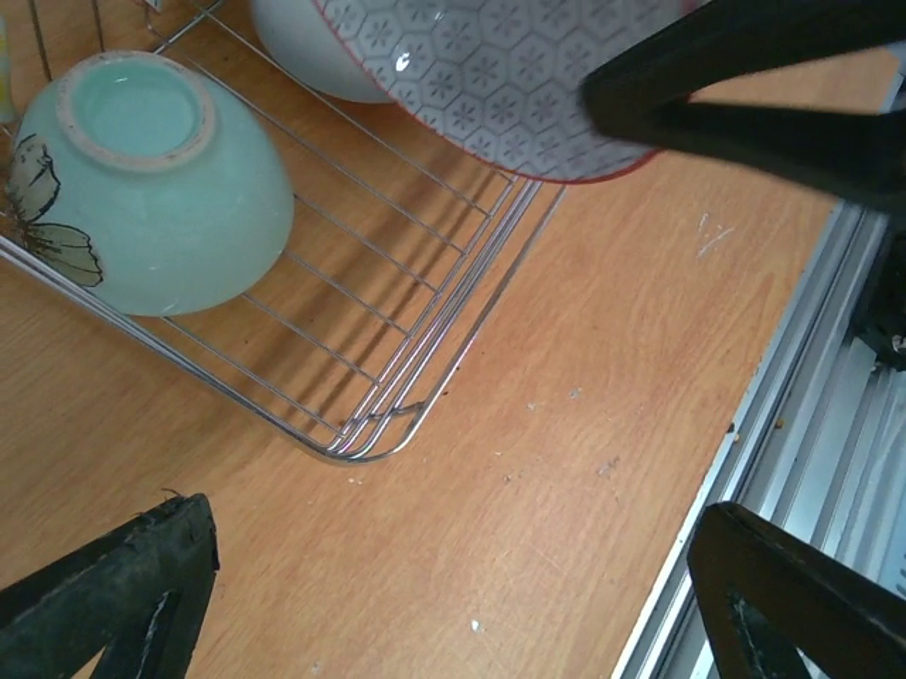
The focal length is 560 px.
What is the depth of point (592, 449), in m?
0.32
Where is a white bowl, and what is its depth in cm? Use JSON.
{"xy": [297, 36], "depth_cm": 28.2}
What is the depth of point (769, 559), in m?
0.07
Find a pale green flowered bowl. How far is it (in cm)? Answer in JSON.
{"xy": [149, 190], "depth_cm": 20.4}
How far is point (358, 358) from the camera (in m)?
0.29
